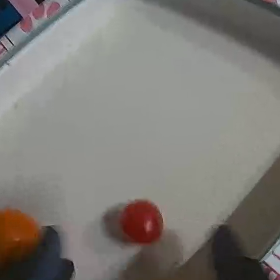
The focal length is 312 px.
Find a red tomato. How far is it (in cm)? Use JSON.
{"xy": [142, 221], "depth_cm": 14.5}
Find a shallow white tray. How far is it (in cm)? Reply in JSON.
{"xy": [246, 1], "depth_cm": 17.6}
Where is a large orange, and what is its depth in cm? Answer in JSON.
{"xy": [7, 237], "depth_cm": 13.8}
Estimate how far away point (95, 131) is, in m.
0.197
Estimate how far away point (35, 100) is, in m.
0.226
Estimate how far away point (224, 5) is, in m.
0.193
